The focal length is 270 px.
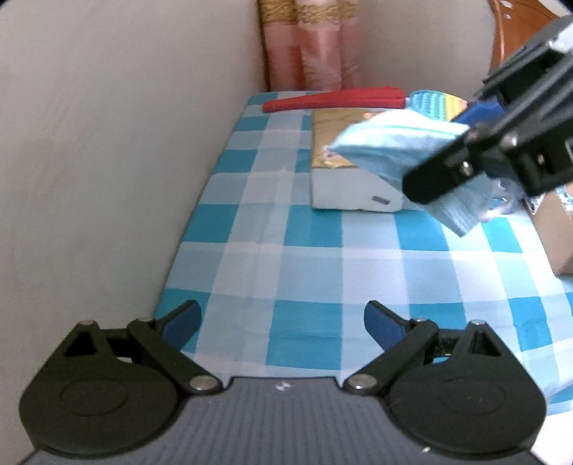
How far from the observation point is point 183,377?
61 millimetres

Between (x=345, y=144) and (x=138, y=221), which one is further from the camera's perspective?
(x=138, y=221)

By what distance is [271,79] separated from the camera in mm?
647

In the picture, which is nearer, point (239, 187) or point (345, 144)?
point (345, 144)

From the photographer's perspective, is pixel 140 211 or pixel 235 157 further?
pixel 235 157

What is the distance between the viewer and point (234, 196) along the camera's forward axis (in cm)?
31.7

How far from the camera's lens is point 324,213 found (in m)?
0.29

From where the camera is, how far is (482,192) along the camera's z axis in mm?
100

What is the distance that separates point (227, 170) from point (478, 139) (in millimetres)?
319

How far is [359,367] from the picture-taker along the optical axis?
179 mm

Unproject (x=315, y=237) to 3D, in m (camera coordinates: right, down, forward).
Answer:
(0.028, 0.005, 0.267)

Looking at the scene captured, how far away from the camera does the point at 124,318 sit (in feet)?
0.60

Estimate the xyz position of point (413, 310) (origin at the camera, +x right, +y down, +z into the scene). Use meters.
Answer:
(0.109, 0.066, 0.206)

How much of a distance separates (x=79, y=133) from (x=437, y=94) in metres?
0.67

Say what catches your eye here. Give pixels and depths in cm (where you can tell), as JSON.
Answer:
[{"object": "counter", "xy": [315, 228], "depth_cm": 27.5}, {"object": "gold-topped white box", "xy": [344, 167]}]

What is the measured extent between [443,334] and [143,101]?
0.26 meters

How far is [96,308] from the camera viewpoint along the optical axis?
5.94 inches

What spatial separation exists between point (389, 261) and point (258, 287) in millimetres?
124
